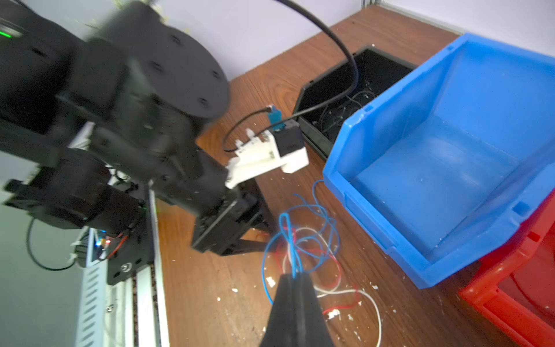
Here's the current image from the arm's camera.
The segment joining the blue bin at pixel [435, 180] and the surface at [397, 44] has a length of 36.5 centimetres.
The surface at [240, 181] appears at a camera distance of 20.1 centimetres.
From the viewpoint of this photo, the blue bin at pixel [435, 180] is 27.7 centimetres away.
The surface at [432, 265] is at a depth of 16.9 centimetres.
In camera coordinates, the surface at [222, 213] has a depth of 18.4 centimetres.
